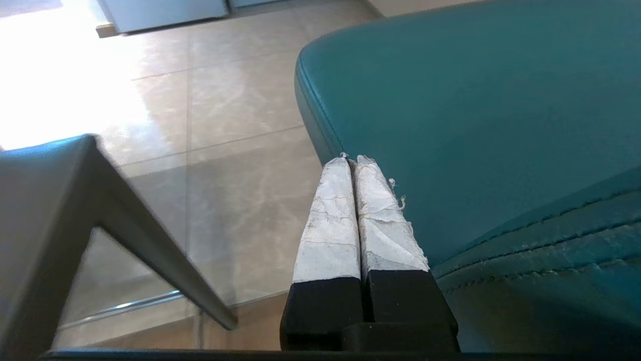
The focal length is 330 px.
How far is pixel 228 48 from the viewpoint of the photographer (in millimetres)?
1683

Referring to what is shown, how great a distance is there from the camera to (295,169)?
1080mm

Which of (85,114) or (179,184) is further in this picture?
(85,114)

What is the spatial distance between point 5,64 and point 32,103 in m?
0.474

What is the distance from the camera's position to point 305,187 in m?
1.022

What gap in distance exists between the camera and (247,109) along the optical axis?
1.319 meters

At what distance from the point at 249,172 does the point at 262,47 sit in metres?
0.911

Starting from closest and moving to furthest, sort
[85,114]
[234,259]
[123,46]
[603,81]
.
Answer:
[603,81]
[234,259]
[85,114]
[123,46]

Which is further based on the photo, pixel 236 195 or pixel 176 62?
pixel 176 62

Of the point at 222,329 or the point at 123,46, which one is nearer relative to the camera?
the point at 222,329

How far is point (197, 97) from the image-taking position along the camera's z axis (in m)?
1.388

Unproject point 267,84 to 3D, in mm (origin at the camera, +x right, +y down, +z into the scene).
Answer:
(-246, -443, 1439)

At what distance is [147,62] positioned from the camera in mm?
1598

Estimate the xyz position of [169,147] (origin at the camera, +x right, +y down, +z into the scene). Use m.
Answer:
(-0.557, -0.135, 1.170)

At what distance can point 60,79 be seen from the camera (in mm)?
1499

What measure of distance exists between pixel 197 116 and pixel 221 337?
2.899 feet

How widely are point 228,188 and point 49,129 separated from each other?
0.822 meters

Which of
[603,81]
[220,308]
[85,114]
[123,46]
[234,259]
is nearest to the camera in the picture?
[603,81]

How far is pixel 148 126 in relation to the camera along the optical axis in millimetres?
1252

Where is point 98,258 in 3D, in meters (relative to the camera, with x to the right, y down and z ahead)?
(-0.602, 0.196, 0.862)

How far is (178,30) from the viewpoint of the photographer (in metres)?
1.839

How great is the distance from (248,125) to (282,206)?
43.4cm

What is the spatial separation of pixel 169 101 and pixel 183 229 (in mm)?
708
